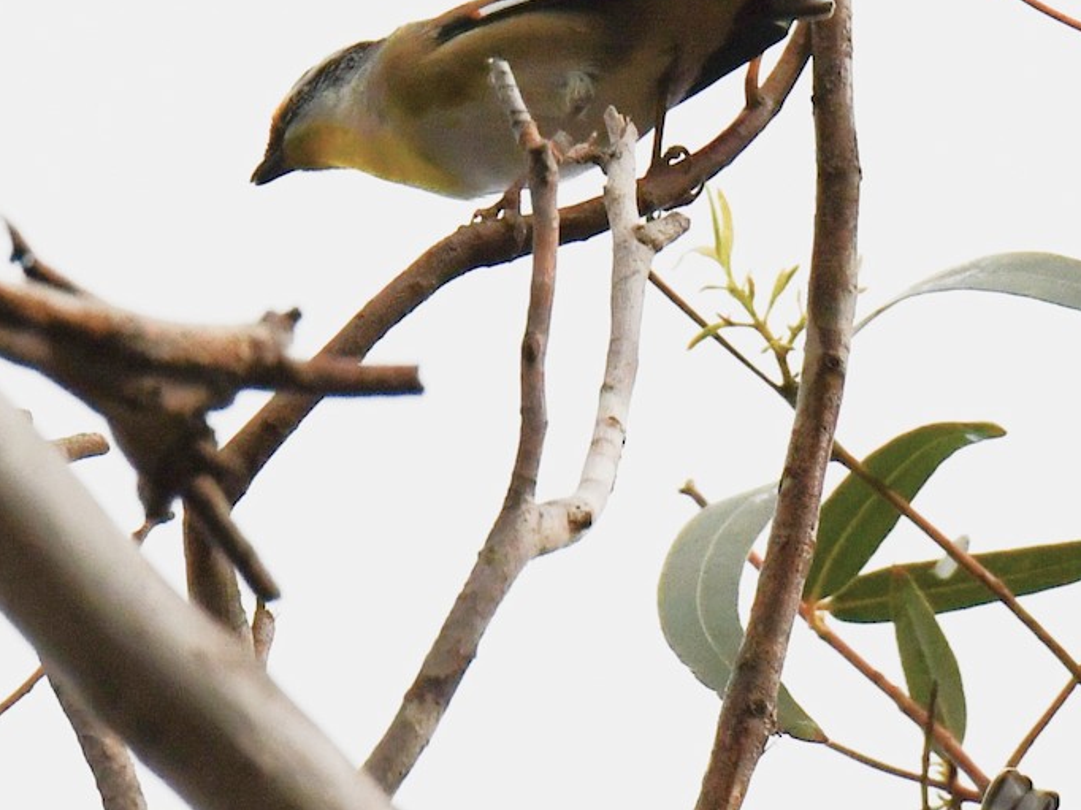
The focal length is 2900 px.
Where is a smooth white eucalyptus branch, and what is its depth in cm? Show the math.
Location: (523, 511)
Opposite edges: (387, 791), (633, 129)
Size in pixels = sqrt((633 - 387)**2 + (791 - 129)**2) = 706 px
True size ~ 12.8 cm
Distance from the camera = focal length * true size / size in pixels = 2900 * 12.8 / 706 = 52.6 cm
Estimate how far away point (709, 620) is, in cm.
71.1
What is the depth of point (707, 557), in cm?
71.4
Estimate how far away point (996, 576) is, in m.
0.726
